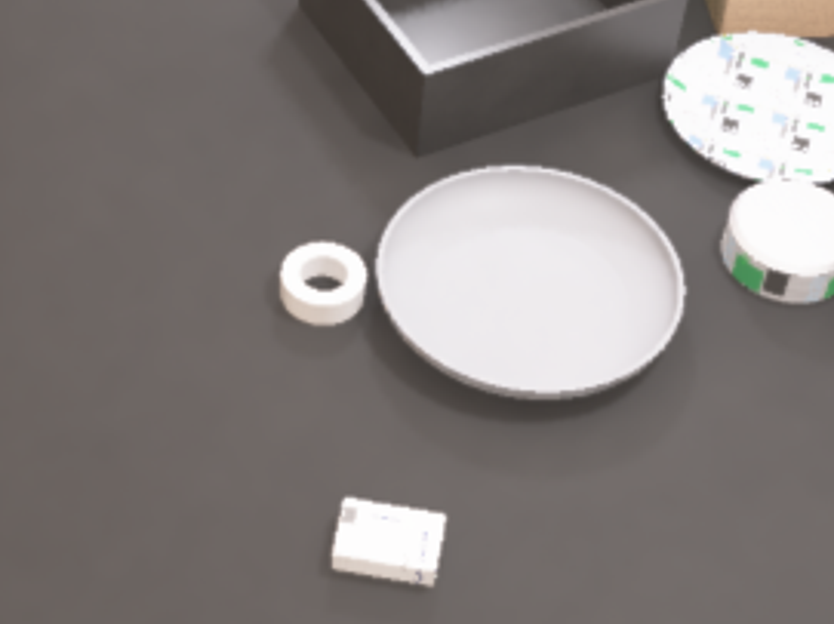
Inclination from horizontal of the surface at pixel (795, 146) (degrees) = 0 degrees
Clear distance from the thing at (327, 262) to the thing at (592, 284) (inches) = 0.3 inches
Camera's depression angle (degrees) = 48 degrees
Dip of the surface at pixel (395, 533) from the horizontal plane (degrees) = 0 degrees
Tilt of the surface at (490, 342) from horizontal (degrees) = 0 degrees
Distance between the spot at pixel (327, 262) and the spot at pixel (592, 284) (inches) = 6.7 inches
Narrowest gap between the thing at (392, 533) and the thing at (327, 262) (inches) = 5.7 inches
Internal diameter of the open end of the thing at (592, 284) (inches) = 7.4 inches
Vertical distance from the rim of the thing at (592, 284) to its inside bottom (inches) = 1.0 inches
